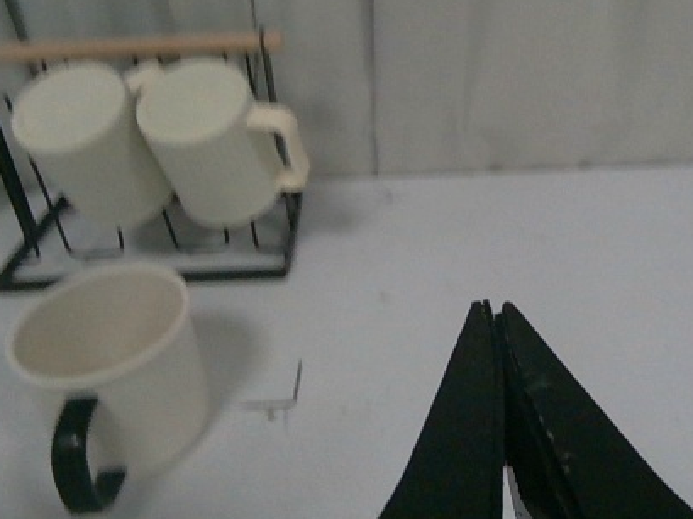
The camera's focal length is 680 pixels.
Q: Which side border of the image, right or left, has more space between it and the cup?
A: Right.
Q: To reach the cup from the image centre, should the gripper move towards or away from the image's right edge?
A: Away from.
